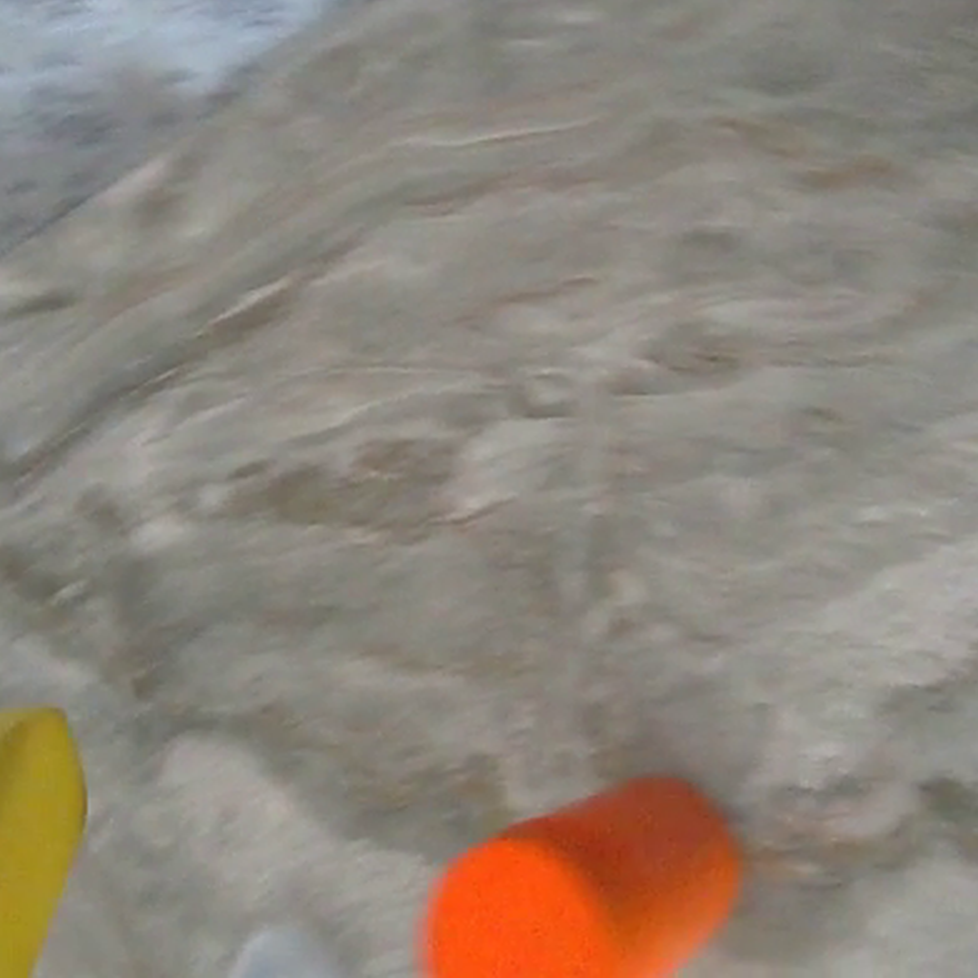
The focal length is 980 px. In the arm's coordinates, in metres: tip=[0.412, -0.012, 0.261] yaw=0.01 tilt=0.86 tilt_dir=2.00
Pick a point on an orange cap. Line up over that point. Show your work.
Orange cap: pixel (616, 884)
Going straight down, the gripper lands at: (899, 708)
Error right in the picture ≈ -0.056 m
Error up in the picture ≈ -0.037 m
Picture right, in the arm's axes = (cos(yaw), sin(yaw)) = (cos(0.01), sin(0.01)) = (1.000, 0.010)
Picture up, in the arm's axes = (-sin(yaw), cos(yaw)) = (-0.010, 1.000)
Move = error right × picture right + error up × picture up = -0.056 × (1.000, 0.010) + (-0.037) × (-0.010, 1.000) = (-0.056, -0.038) m
Goal = tip + move = (0.412, -0.012) + (-0.056, -0.038) = (0.356, -0.050) m
Distance to move = √((-0.056)² + (-0.038)²) = 0.068 m
Lined up before moving (within 0.02 m)? 0.068 ≥ 0.02, so no
